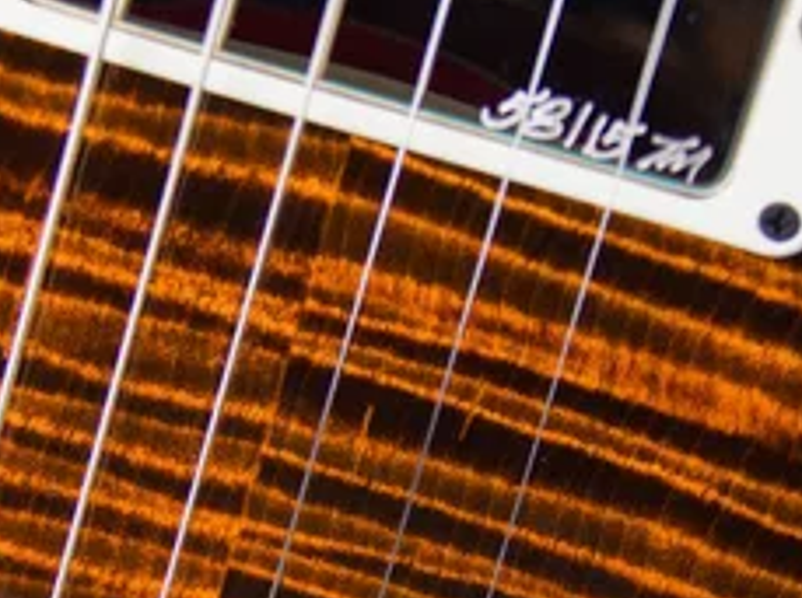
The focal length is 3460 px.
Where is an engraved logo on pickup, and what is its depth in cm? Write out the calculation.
Location: (597, 134)
Opposite edges: (488, 106), (709, 162)
Size in the image = √((709 - 488)² + (162 - 106)²) = 228 px
Real size ≈ 2.1 cm
Depth = focal length · real size / size in the image = 3460 · 2.1 / 228 = 31.9 cm
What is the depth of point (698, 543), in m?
0.328
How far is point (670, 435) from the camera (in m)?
0.326
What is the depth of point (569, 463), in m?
0.327
